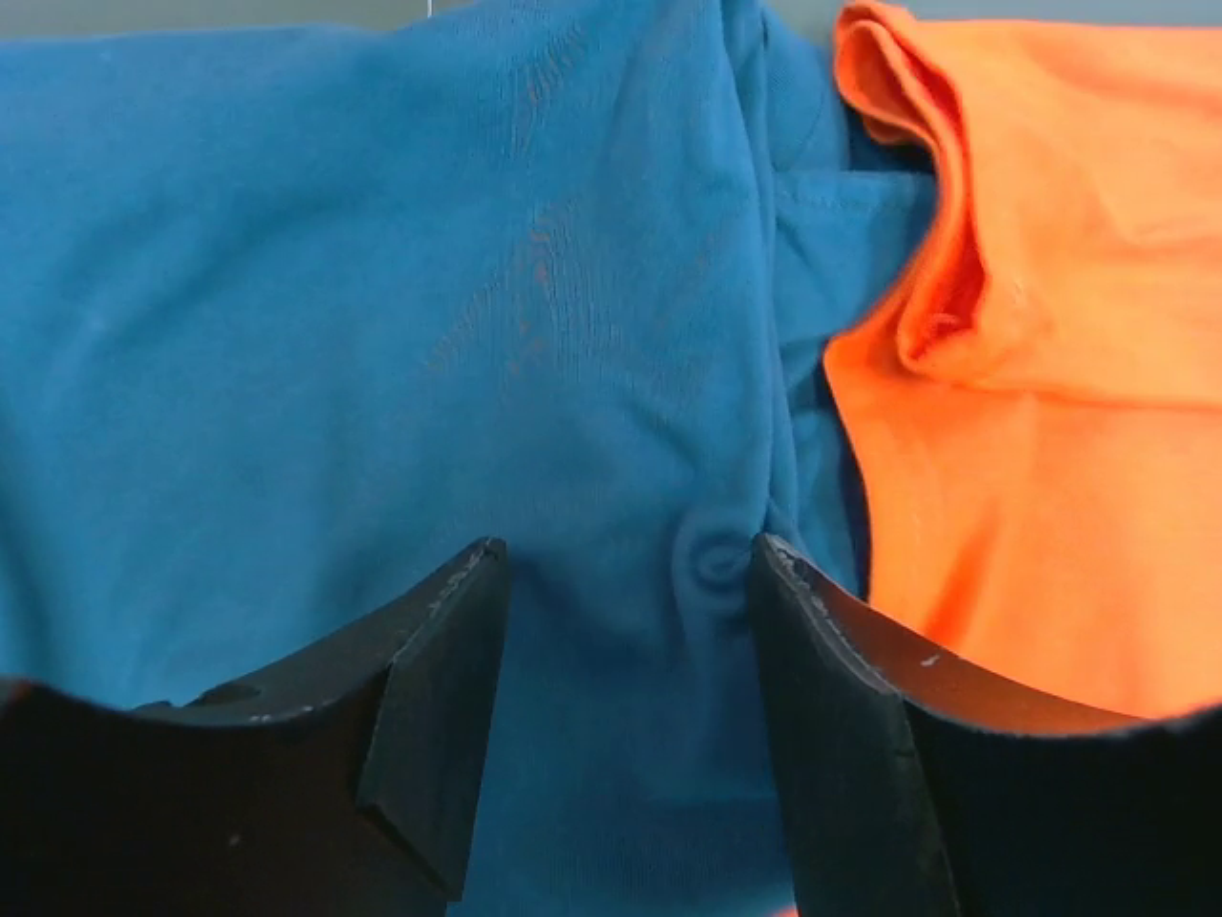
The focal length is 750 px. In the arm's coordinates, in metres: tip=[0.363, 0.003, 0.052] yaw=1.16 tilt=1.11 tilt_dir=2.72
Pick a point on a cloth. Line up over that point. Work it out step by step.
Cloth: pixel (363, 304)
Going straight down, the gripper lands at: (625, 555)
Error right in the picture: about -0.058 m
Error up in the picture: about 0.056 m
Picture right, in the arm's axes = (cos(yaw), sin(yaw)) = (cos(1.16), sin(1.16)) = (0.399, 0.917)
Picture up, in the arm's axes = (-sin(yaw), cos(yaw)) = (-0.917, 0.399)
Move = error right * picture right + error up * picture up = -0.058 * (0.399, 0.917) + 0.056 * (-0.917, 0.399) = (-0.074, -0.031) m
Target = tip + move = (0.363, 0.003) + (-0.074, -0.031) = (0.289, -0.028) m
Length of the move = sqrt((-0.074)^2 + (-0.031)^2) = 0.080 m
Lined up before the move (within 0.02 m)? 0.080 >= 0.02, so no
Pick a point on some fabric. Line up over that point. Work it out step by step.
Fabric: pixel (1028, 390)
Going straight down, the gripper lands at: (625, 555)
Error right in the picture: about 0.094 m
Error up in the picture: about 0.040 m
Picture right, in the arm's axes = (cos(yaw), sin(yaw)) = (cos(1.16), sin(1.16)) = (0.399, 0.917)
Picture up, in the arm's axes = (-sin(yaw), cos(yaw)) = (-0.917, 0.399)
Move = error right * picture right + error up * picture up = 0.094 * (0.399, 0.917) + 0.040 * (-0.917, 0.399) = (0.001, 0.102) m
Target = tip + move = (0.363, 0.003) + (0.001, 0.102) = (0.364, 0.105) m
Length of the move = sqrt(0.001^2 + 0.102^2) = 0.102 m
Lined up before the move (within 0.02 m)? 0.102 >= 0.02, so no
